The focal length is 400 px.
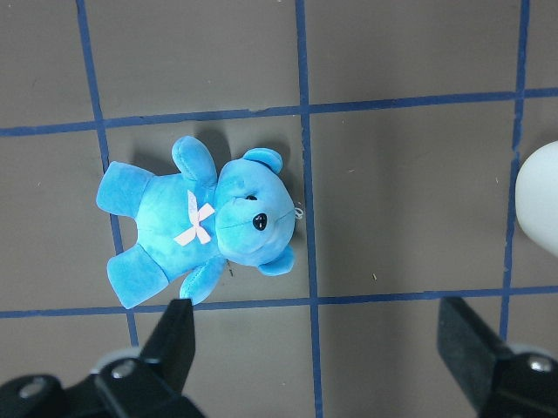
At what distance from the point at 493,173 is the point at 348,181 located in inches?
6.57

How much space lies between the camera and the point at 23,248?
1.627 feet

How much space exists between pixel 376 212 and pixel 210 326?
0.248 meters

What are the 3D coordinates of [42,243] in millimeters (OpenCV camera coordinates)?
(-295, 43, 494)

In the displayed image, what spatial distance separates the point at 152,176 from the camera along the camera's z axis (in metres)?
0.443

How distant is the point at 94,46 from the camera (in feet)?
1.488

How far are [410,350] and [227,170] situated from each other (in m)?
0.315

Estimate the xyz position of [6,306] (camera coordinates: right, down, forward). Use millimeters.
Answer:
(-350, 124, 509)

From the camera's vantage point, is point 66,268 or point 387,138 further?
point 66,268

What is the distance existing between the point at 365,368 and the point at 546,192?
29.0cm

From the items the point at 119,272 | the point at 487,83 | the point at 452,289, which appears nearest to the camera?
the point at 119,272

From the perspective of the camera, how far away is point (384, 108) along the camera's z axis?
45.6cm

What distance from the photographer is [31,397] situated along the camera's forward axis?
0.299 feet

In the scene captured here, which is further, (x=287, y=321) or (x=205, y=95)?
(x=287, y=321)

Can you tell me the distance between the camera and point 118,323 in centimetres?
50.7

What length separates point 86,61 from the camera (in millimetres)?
456

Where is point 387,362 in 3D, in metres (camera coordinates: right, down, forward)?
(0.131, 0.193, 0.504)

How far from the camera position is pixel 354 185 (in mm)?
471

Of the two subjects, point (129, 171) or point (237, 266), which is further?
point (237, 266)

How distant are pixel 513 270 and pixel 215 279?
0.352 m

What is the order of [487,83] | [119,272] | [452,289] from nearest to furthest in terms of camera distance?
1. [119,272]
2. [487,83]
3. [452,289]

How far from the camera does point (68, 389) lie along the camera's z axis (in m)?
0.102

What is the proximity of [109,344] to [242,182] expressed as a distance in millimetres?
287
